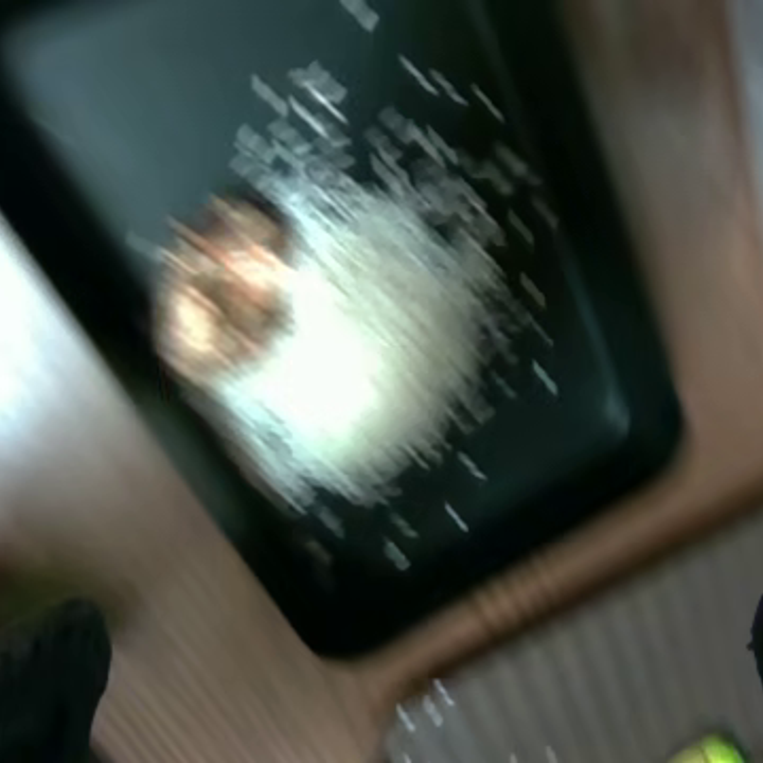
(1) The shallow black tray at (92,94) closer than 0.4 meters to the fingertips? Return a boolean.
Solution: true
